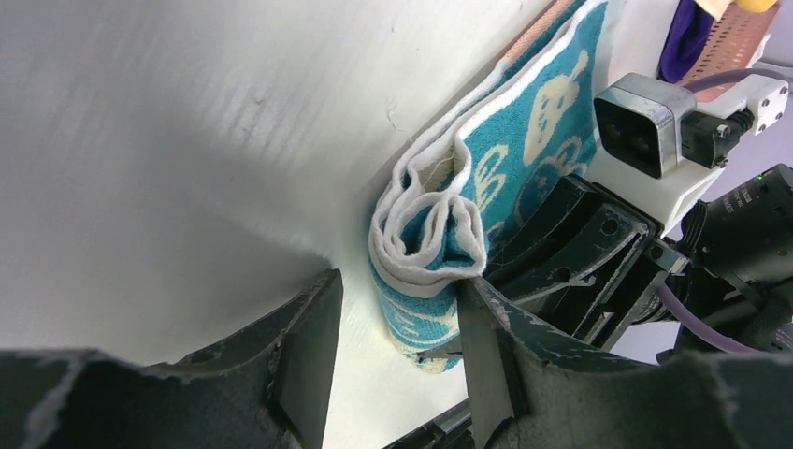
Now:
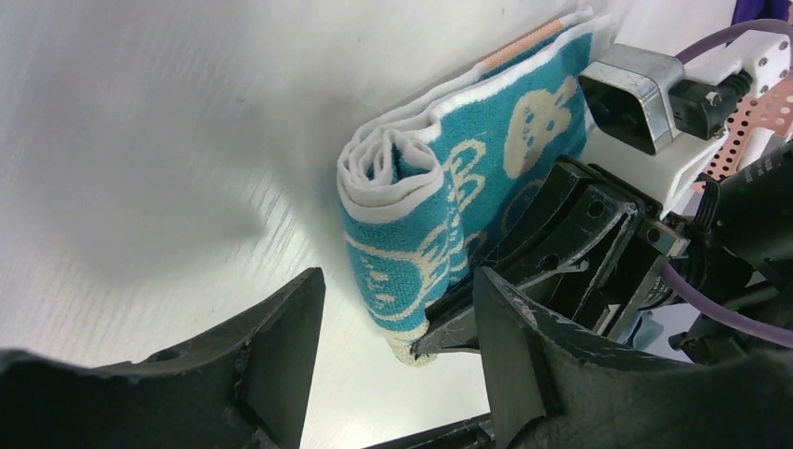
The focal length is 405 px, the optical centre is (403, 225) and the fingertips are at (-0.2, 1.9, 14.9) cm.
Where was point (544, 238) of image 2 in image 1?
[556, 251]
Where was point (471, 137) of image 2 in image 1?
[496, 144]
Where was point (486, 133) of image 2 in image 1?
[509, 135]
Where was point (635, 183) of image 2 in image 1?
[637, 203]
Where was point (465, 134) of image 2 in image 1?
[490, 142]
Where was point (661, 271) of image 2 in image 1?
[657, 287]
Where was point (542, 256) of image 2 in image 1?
[554, 268]
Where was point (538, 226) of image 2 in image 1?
[544, 233]
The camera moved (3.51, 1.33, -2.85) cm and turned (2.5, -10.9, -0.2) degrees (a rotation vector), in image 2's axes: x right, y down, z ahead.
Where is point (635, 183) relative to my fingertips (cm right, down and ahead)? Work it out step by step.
Same point in image 1: (637, 203)
Lens distortion: small
Corrected for the turn = (637, 203) rotated by (-2.5, 10.9, 0.2) degrees = (754, 220)
Shift in x = 754 − 635 = 119 px
Pixels from centre = 754 − 403 = 351 px
Depth = (focal length × move right − pixels from centre × move ahead) / shift = (405 × 3.51 − 351 × (-2.85)) / 119 = (1421.55 − (-1000.35)) / 119 = 2421.9 / 119 = 20.4 cm
Right of the camera ≈ 11.9 cm
Down from the camera ≈ -2.1 cm
From the fingertips = (right, down, depth) − fingertips = (11.9, -2.1, 20.4) − (-0.2, 1.9, 14.9) = (12.1, -4.0, 5.5) cm
Between the fingers? no
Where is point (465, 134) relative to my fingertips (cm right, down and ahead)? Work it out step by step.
Same point in image 1: (490, 142)
Lens distortion: small
Corrected for the turn = (490, 142) rotated by (-2.5, 10.9, 0.2) degrees = (574, 156)
Shift in x = 574 − 465 = 109 px
Pixels from centre = 574 − 403 = 171 px
Depth = (focal length × move right − pixels from centre × move ahead) / shift = (405 × 3.51 − 171 × (-2.85)) / 109 = (1421.55 − (-487.35)) / 109 = 1908.9 / 109 = 17.5 cm
Right of the camera = (x − centre x) × depth / focal length = (465 − 403) × 17.5 / 405 = 2.7 cm
Down from the camera = (y − centre y) × depth / focal length = (134 − 225) × 17.5 / 405 = -3.9 cm
From the fingertips = (right, down, depth) − fingertips = (2.7, -3.9, 17.5) − (-0.2, 1.9, 14.9) = (2.9, -5.8, 2.6) cm
Between the fingers? no
